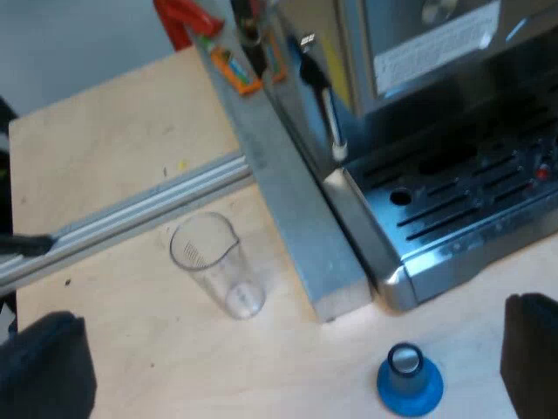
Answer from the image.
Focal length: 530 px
the table located at x=113, y=140 z distance from camera (cm): 66.8
the spot at x=295, y=154 observed depth (cm): 51.9
point-to-point distance the table located at x=113, y=140–the spot at x=4, y=121 (cm): 40.0
depth reading for the spot at x=4, y=121 (cm): 94.3
nearer to lens (the spot at x=339, y=71 / the spot at x=294, y=131): spot at x=339, y=71
3D dist the spot at x=294, y=131 to the spot at x=295, y=154 (cm): 3.0
